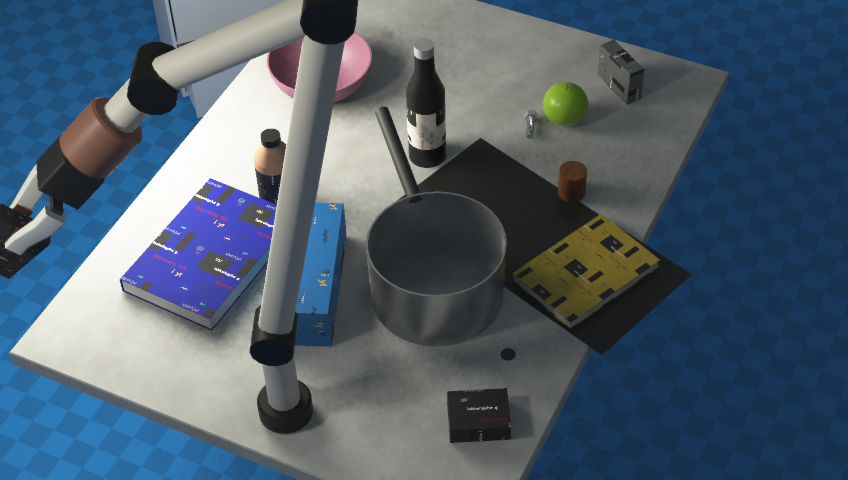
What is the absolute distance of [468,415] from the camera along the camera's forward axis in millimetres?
2062

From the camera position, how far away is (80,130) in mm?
1752

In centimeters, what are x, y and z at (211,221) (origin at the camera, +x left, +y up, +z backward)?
(32.3, 2.8, -231.6)

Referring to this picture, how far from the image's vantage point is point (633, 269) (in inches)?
88.42

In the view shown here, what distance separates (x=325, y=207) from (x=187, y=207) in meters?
0.23

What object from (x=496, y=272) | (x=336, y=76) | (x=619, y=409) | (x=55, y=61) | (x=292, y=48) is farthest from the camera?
(x=55, y=61)

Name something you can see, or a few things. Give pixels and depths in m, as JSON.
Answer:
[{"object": "box", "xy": [620, 71], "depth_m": 2.481}]

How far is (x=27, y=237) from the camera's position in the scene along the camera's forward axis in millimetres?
1804

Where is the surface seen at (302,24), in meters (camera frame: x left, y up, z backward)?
(0.124, 0.219, -1.549)

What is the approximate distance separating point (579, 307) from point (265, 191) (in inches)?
20.28

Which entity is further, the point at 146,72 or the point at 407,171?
the point at 407,171

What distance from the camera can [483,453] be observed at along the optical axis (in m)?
2.06

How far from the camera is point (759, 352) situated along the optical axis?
3029 mm

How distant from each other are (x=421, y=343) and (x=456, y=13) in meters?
0.74

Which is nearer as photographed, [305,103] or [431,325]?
[305,103]

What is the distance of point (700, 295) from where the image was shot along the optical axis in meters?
3.13

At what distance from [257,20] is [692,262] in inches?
69.64

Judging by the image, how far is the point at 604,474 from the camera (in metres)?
2.85
